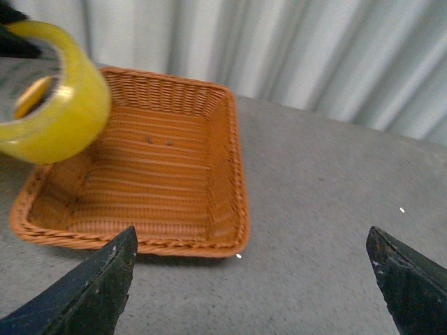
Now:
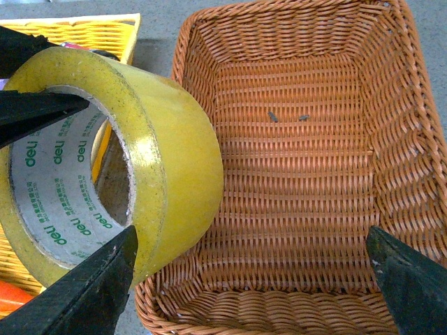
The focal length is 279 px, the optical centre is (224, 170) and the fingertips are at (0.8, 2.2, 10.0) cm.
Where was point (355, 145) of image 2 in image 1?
[199, 163]
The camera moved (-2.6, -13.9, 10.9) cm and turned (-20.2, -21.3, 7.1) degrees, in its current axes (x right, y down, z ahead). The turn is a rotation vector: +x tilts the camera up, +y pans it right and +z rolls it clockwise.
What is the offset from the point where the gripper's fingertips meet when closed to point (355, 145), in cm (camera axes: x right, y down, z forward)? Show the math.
Same point in image 1: (199, 163)
Lens distortion: small
With the camera's turn undone = (199, 163) rotated by (20.2, 21.3, -7.1) degrees = (300, 53)
Shift in y = 53 - 145 = -92 px
Pixels from centre = 53 - 170 = -117 px
Depth = (focal length * move down - pixels from centre * move ahead) / shift = (279 * (-13.9) - (-117) * 10.9) / (-92) = (-3878.1 - (-1275.3)) / (-92) = -2602.8 / (-92) = 28.3 cm
Right of the camera = (x - centre x) * depth / focal length = (355 - 224) * 28.3 / 279 = 13.3 cm
Down from the camera = (y - centre y) * depth / focal length = (145 - 170) * 28.3 / 279 = -2.5 cm
From the fingertips = (right, down, depth) - fingertips = (13.3, -2.5, 28.3) - (0.8, 2.2, 10.0) = (12.5, -4.7, 18.3) cm
Between the fingers? no
